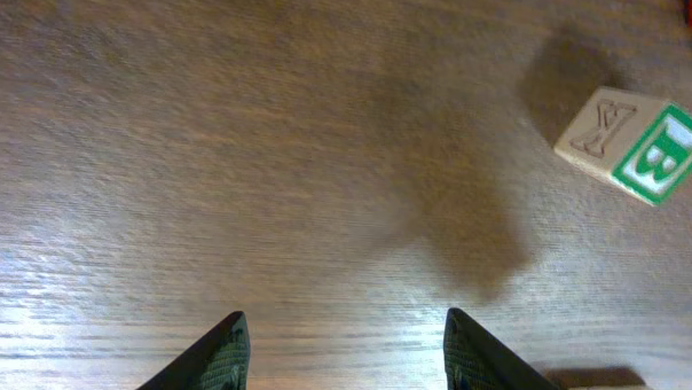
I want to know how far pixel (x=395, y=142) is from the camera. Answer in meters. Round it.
0.14 m

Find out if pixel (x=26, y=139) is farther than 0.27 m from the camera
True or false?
false

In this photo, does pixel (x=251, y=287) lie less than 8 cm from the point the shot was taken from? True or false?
false

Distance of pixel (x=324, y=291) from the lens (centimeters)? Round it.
17 cm

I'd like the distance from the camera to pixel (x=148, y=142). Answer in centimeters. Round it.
13 cm

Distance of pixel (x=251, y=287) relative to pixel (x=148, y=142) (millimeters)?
72 mm

